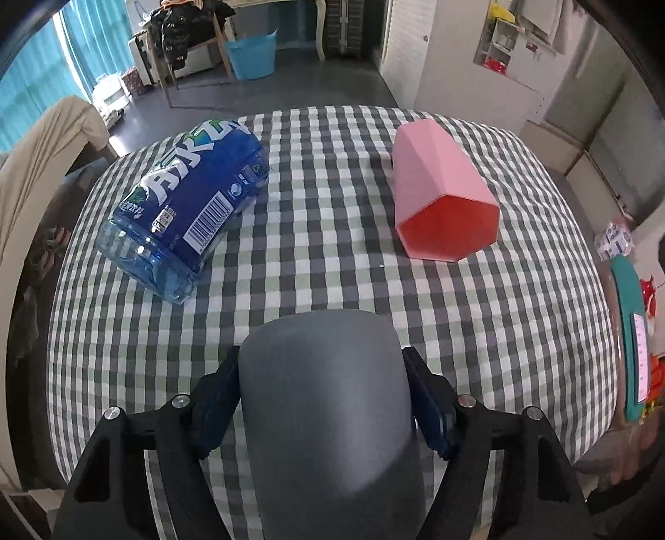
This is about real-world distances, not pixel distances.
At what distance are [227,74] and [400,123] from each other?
1.934m

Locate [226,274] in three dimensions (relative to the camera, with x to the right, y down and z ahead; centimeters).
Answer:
(-6.4, -0.7, 16.0)

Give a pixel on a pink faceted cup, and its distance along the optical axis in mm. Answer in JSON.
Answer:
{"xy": [441, 195], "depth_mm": 111}

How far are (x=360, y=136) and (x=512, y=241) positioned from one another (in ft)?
0.553

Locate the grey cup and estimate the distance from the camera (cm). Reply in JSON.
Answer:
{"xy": [328, 399], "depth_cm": 7.3}

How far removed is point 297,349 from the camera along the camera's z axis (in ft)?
0.268

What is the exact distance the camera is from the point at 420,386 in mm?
82

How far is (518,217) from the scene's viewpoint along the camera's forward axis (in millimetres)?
181

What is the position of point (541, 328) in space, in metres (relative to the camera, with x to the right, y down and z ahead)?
(0.171, 0.034, 0.143)

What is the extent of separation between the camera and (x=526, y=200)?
0.192 m

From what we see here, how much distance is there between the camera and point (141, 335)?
0.468ft

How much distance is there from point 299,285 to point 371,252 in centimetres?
5.2

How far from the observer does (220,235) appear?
15.0 centimetres

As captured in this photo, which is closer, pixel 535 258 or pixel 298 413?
pixel 298 413

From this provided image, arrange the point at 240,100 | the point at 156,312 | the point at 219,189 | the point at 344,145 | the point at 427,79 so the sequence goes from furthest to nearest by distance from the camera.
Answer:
the point at 240,100
the point at 427,79
the point at 344,145
the point at 156,312
the point at 219,189

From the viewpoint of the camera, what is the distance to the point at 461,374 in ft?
0.441

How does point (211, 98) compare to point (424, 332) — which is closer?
point (424, 332)

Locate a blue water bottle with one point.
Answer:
(187, 199)

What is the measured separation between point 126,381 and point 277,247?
5.71 inches

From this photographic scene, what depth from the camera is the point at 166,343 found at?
142mm
